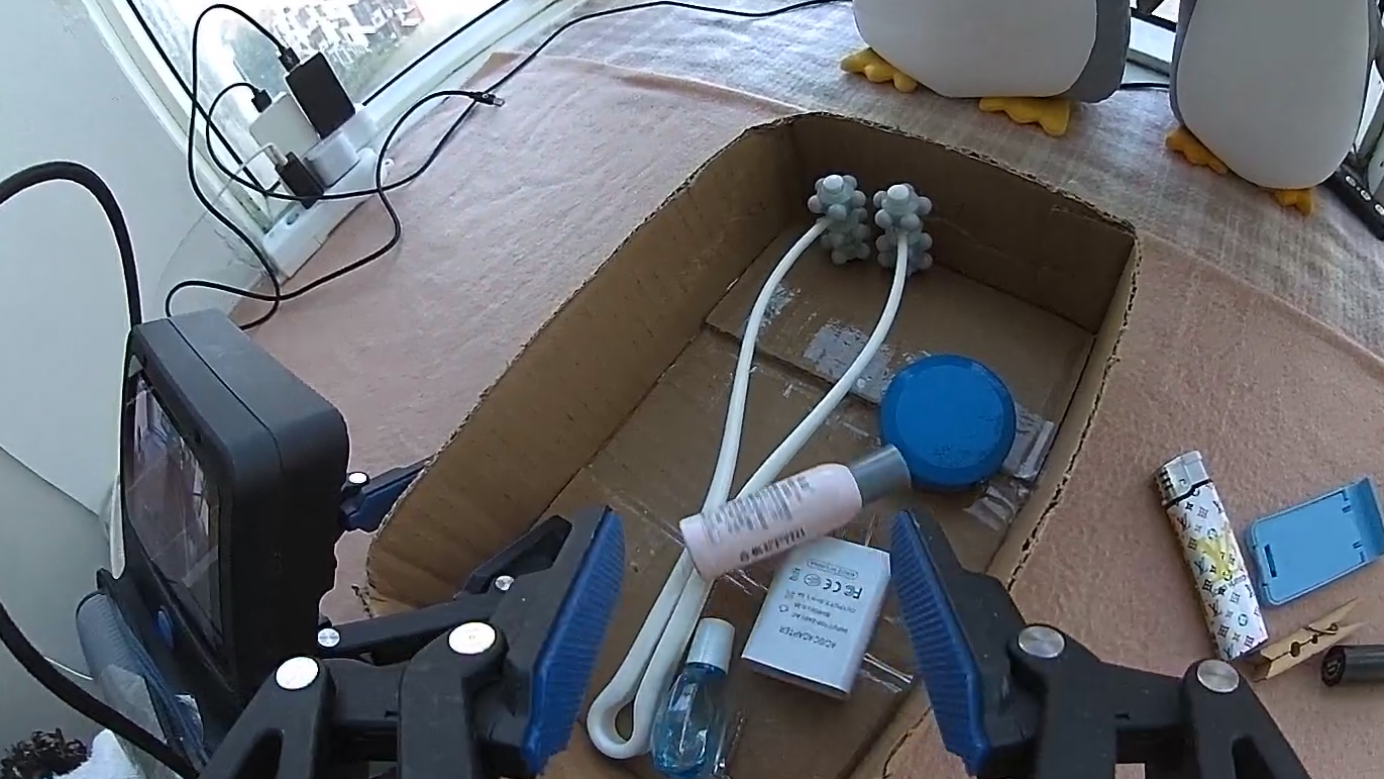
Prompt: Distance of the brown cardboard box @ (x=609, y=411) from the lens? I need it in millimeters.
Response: That's 252 mm.

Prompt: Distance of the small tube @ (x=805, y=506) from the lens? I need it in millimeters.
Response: That's 188 mm.

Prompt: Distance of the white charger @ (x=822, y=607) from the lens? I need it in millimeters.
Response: That's 176 mm.

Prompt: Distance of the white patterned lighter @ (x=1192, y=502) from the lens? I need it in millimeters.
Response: That's 184 mm.

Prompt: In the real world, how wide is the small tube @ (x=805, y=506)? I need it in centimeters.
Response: Around 2.0 cm across.

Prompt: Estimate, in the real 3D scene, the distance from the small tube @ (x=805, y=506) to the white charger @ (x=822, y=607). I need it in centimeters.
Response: I'd say 3.2 cm.

